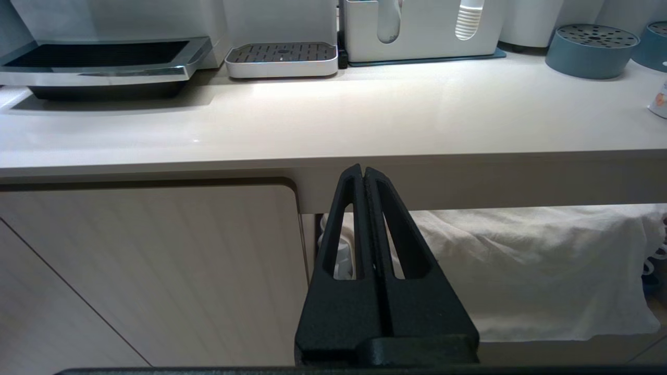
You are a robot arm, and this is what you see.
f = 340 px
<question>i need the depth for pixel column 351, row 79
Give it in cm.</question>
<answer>approx. 57.0 centimetres</answer>
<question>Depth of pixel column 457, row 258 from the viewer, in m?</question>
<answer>approx. 0.739 metres</answer>
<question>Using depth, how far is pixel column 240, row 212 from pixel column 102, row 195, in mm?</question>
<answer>approx. 177 millimetres</answer>
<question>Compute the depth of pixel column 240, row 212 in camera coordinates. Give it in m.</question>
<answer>approx. 0.458 metres</answer>
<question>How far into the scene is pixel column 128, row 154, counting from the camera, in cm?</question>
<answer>approx. 42.4 centimetres</answer>
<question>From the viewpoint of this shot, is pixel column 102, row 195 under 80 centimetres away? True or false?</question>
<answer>true</answer>
